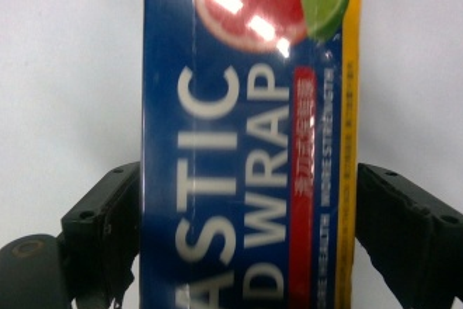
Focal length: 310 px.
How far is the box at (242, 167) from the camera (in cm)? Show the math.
True span ≈ 4.9 cm
Edge pixels: (142, 166), (355, 170)
Span in the image = √((355 − 142)² + (170 − 166)²) = 213 px
Distance from the camera = focal length × true span ÷ span in the image = 310 × 4.9 ÷ 213 = 7.1 cm
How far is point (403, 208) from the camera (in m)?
0.073
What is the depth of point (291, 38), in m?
0.069
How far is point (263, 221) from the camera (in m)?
0.070
